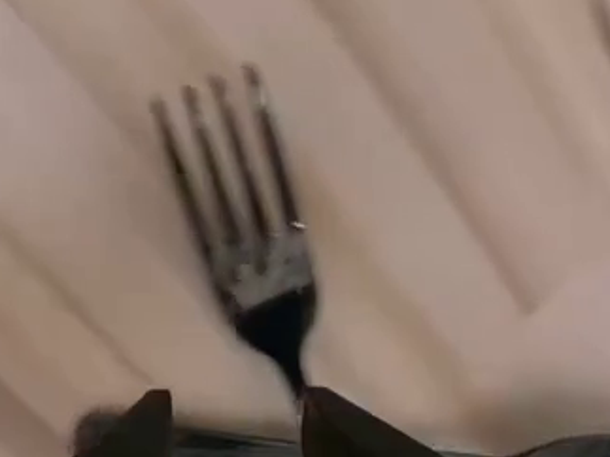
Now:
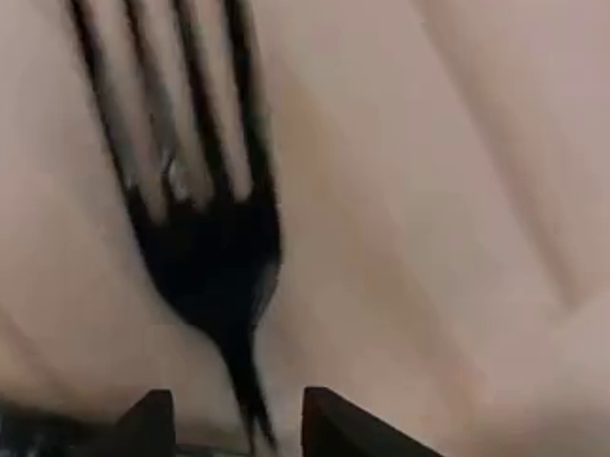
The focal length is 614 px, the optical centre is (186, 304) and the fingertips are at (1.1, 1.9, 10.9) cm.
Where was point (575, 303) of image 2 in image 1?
[532, 306]
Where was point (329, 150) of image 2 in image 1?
[344, 219]
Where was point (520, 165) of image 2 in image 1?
[481, 214]
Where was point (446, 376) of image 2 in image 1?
[443, 368]
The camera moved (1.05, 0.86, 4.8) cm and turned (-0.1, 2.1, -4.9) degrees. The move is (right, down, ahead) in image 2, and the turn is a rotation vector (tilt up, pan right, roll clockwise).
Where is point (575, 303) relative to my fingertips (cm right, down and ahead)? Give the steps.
In image 1: (532, 306)
Lens distortion: small
Corrected for the turn = (532, 306) rotated by (0.1, -2.1, 4.9) degrees = (502, 333)
Disparity in x = 502 - 575 = -73 px
Pixels from centre = 502 - 186 = 316 px
Depth = (focal length * move right - pixels from centre * move ahead) / disparity = (614 * 1.05 - 316 * 4.8) / (-73) = (644.7 - 1516.8) / (-73) = -872.1 / (-73) = 11.9 cm
Right of the camera = (x - centre x) * depth / focal length = (575 - 186) * 11.9 / 614 = 7.5 cm
Down from the camera = (y - centre y) * depth / focal length = (303 - 304) * 11.9 / 614 = 0.0 cm
Offset = (right, down, depth) - fingertips = (7.5, 0.0, 11.9) - (1.1, 1.9, 10.9) = (6.4, -1.9, 1.0) cm
If I closed now, would that point be between the fingertips? no
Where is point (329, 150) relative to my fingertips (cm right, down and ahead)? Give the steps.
In image 1: (344, 219)
Lens distortion: small
Corrected for the turn = (344, 219) rotated by (0.1, -2.1, 4.9) degrees = (327, 231)
Disparity in y = 231 - 150 = 81 px
Pixels from centre = 231 - 304 = -73 px
Depth = (focal length * move down - pixels from centre * move ahead) / disparity = (614 * 0.86 - (-73) * 4.8) / 81 = (528.04 - (-350.4)) / 81 = 878.44 / 81 = 10.8 cm
Right of the camera = (x - centre x) * depth / focal length = (329 - 186) * 10.8 / 614 = 2.5 cm
Down from the camera = (y - centre y) * depth / focal length = (150 - 304) * 10.8 / 614 = -2.7 cm
Offset = (right, down, depth) - fingertips = (2.5, -2.7, 10.8) - (1.1, 1.9, 10.9) = (1.4, -4.6, -0.1) cm
If I closed now, would that point be between the fingertips? no
